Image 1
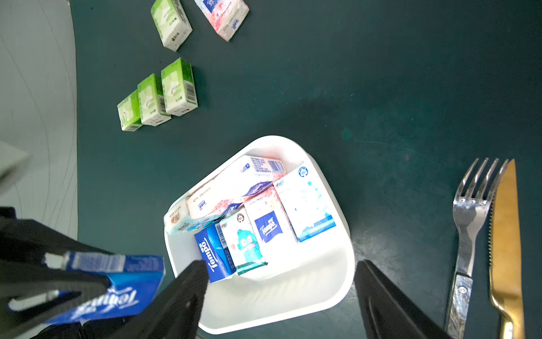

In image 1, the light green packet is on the left.
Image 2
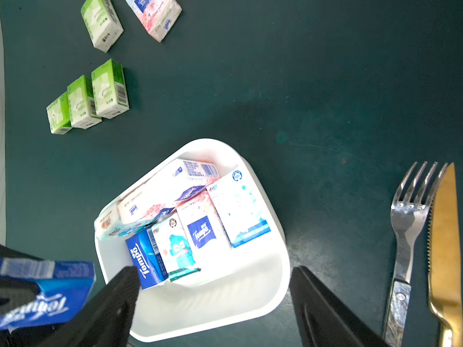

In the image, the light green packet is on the left.
